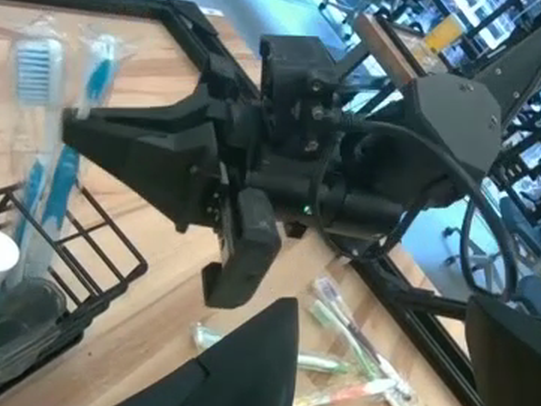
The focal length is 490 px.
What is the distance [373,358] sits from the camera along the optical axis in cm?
55.7

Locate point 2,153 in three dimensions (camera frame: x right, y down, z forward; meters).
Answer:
(-0.202, -0.037, 0.405)

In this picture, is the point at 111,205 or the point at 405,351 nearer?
the point at 111,205

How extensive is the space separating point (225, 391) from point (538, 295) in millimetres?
2827

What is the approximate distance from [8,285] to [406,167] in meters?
0.210

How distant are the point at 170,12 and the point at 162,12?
10mm

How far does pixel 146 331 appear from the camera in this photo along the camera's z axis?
38.8cm

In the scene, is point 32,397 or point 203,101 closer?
point 203,101

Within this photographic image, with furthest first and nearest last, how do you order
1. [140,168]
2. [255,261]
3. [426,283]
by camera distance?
[426,283]
[140,168]
[255,261]

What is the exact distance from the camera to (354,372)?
522 millimetres

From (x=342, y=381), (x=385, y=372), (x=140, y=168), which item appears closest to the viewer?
(x=140, y=168)

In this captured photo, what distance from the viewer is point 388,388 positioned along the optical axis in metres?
0.538

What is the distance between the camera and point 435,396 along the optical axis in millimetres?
602

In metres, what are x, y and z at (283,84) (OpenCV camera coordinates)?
(0.008, -0.059, 0.249)

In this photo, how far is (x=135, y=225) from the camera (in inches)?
17.60

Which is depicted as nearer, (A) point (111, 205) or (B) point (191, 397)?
(B) point (191, 397)

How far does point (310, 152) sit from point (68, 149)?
4.91 inches

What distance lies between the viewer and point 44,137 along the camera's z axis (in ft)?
0.805

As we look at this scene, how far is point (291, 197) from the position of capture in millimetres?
278

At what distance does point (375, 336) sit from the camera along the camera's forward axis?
1.935 ft

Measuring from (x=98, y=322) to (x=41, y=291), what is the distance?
0.405 ft

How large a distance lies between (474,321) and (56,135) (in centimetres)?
22.0

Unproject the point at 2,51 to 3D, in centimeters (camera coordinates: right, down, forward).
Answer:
(-23.3, -13.2, 47.1)
